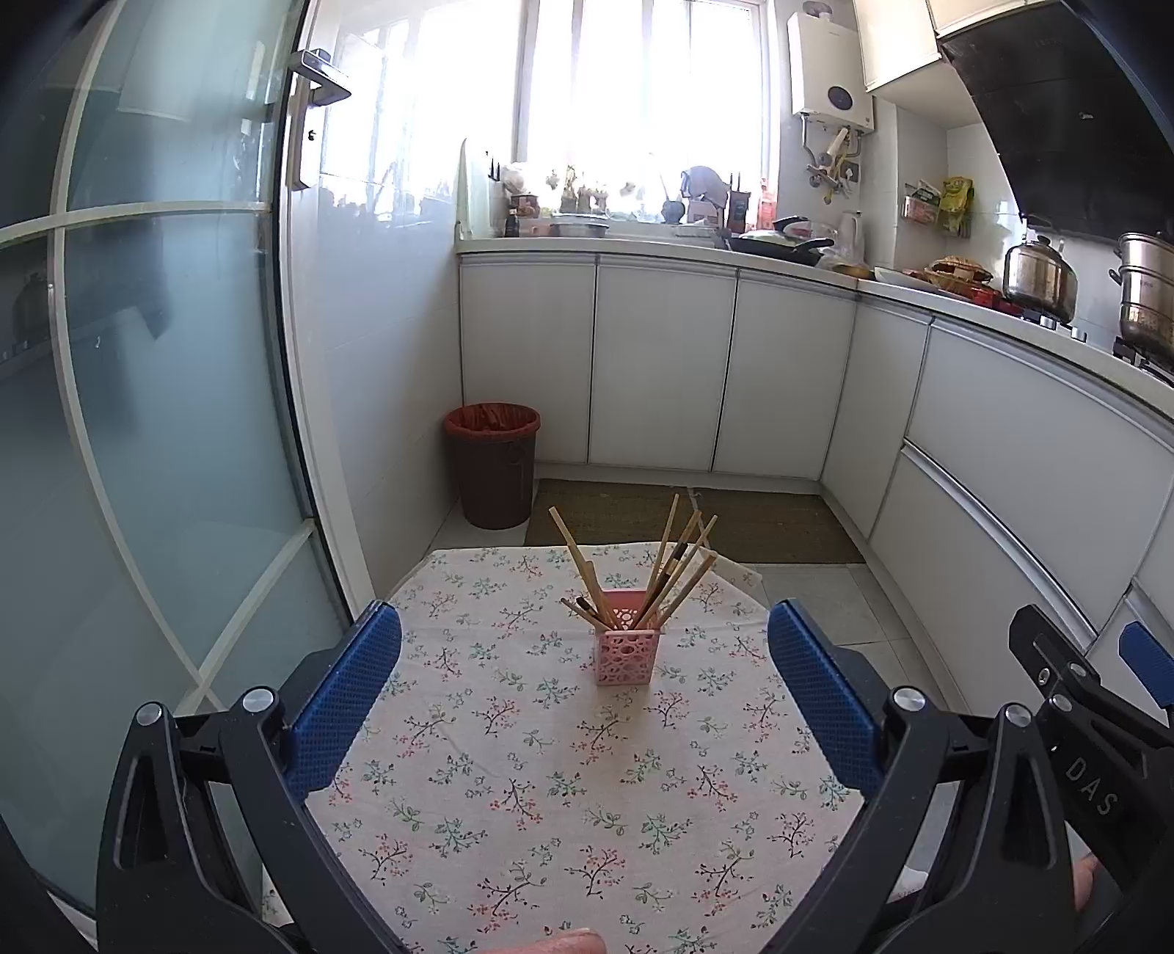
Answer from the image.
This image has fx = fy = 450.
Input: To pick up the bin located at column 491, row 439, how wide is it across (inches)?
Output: It measures about 8.5 in.
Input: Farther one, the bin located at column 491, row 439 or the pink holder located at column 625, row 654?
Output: The bin is further away.
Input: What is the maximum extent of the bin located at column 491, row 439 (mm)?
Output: Estimated 368 mm.
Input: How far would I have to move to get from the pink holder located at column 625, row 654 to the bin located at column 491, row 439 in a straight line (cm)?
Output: It's about 73.8 cm.
